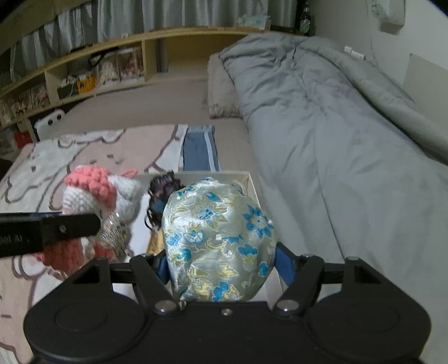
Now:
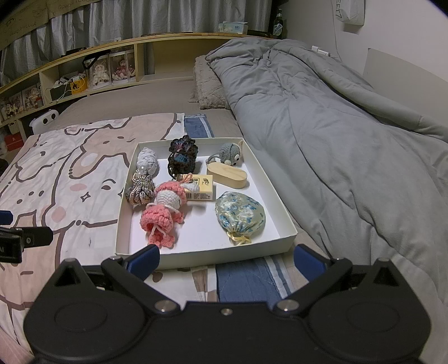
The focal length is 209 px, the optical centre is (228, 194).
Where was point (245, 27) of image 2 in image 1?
[268, 21]
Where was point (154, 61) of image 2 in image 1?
[168, 58]
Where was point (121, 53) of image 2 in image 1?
[129, 51]
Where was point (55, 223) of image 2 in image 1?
[30, 267]
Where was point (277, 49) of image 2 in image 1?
[304, 48]
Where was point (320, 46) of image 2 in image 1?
[354, 46]
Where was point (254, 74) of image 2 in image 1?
[273, 79]
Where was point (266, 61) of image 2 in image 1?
[290, 62]
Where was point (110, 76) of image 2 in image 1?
[118, 74]
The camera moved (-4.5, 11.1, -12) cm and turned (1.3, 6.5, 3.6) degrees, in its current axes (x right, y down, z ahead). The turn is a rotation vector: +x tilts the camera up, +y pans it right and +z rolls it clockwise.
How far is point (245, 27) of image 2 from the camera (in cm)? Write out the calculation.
Match in image 1: (268, 21)
Lens distortion: too large to triangulate
Depth ≈ 99.7 cm
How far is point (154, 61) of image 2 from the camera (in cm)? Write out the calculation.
Match in image 1: (168, 58)
Lens distortion: too large to triangulate
Depth ≈ 116.1 cm
